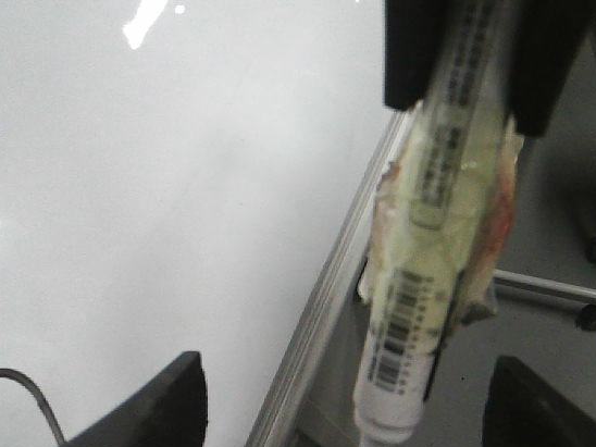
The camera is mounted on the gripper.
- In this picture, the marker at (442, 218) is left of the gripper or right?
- right
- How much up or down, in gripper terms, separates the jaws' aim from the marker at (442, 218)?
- 4.3 cm up
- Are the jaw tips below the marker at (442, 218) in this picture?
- yes
